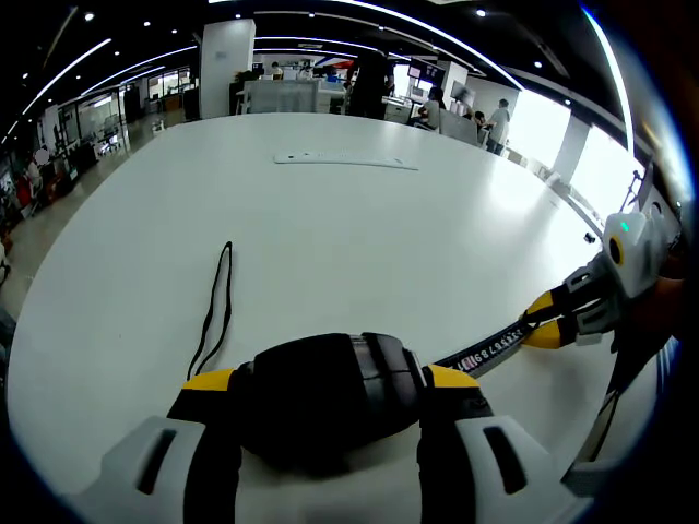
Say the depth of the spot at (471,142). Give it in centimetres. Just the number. 120.2
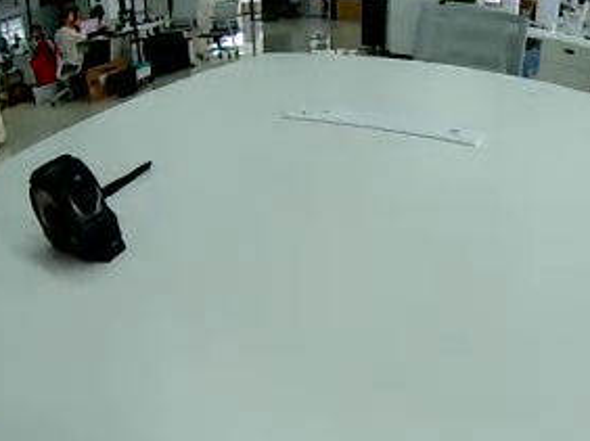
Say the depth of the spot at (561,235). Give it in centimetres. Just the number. 35.1
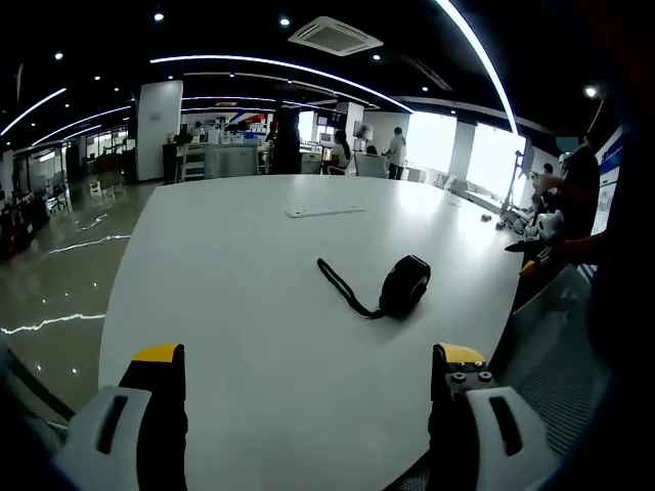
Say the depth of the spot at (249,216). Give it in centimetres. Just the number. 57.5
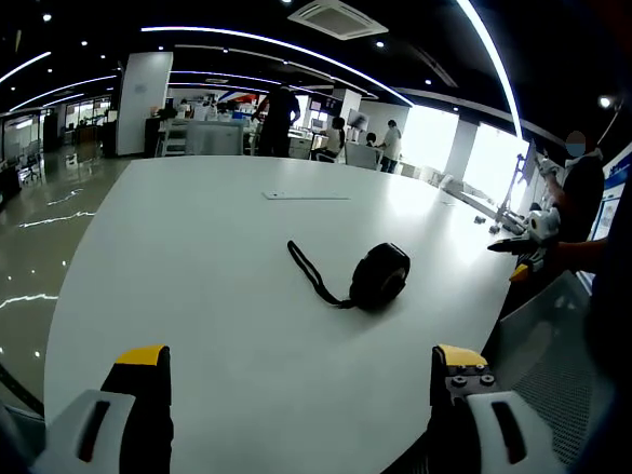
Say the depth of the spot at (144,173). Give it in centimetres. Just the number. 60.2
